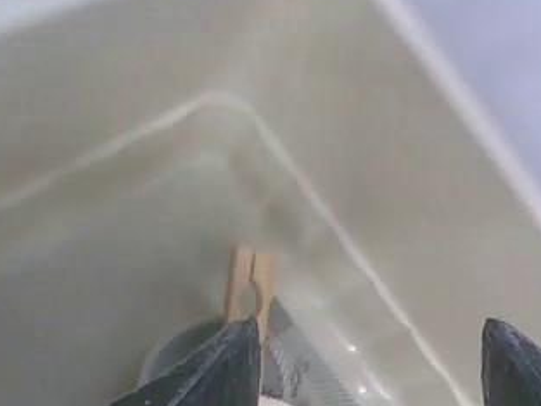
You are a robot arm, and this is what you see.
Of the spot at [379, 130] and the spot at [268, 164], the one sitting further away is the spot at [268, 164].
Of the spot at [189, 398] and the spot at [448, 42], the one sitting further away is the spot at [448, 42].
The distance from the camera to the spot at [241, 49] is 29 cm.
The direct distance between the spot at [241, 49] and the spot at [448, 42] works out to 10 cm.
Seen from the camera, the spot at [324, 158] lies at a depth of 31 cm.
Straight-line distance, the spot at [324, 158] to the spot at [329, 90]: 4 cm.
In this image, the depth of the spot at [329, 90] is roughly 28 cm.
